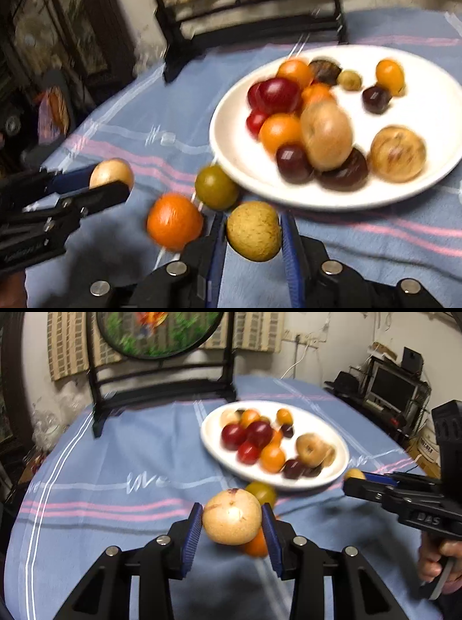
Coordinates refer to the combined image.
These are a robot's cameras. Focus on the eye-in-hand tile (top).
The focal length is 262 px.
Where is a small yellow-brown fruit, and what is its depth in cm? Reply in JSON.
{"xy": [254, 230], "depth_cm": 10.7}
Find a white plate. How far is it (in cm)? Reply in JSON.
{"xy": [446, 147], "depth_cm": 16.9}
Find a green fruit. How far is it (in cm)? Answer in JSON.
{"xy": [216, 187], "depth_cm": 20.0}
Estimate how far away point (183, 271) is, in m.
0.075
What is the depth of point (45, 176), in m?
0.166
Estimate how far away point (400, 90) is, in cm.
24.3
